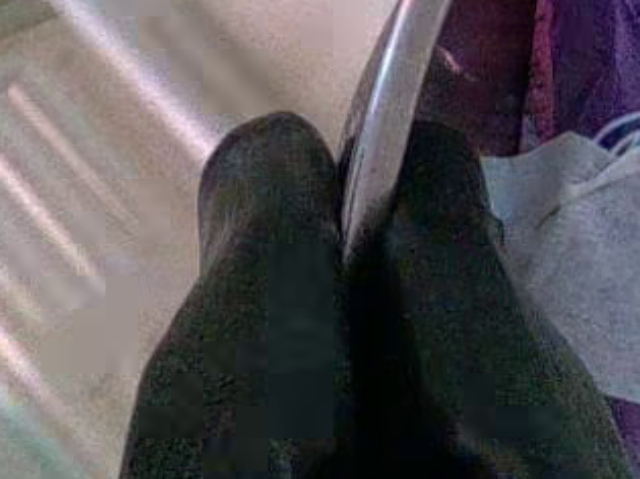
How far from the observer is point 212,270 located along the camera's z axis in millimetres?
69

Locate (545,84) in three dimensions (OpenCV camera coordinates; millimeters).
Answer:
(31, -21, 112)

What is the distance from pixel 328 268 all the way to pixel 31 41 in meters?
0.386

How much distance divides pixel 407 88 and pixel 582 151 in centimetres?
3.8

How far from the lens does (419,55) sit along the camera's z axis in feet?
0.261

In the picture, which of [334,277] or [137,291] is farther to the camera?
[137,291]

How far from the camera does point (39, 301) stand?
1.119 feet

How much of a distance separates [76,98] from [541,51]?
1.100 feet

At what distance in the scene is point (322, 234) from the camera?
71 mm

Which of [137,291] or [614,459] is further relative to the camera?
[137,291]

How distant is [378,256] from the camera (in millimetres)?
76

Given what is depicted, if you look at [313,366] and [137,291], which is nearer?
[313,366]

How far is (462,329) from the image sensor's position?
0.065 metres

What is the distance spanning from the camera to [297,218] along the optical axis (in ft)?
0.235

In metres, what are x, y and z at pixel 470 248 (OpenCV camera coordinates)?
(0.013, 0.001, 0.072)

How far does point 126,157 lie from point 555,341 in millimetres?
362

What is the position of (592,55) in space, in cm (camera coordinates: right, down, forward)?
(3.5, -2.4, 10.7)

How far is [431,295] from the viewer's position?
0.224 feet

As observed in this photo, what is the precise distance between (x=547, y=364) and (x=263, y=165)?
0.032 m

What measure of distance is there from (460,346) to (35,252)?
1.036ft

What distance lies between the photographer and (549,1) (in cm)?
11.2
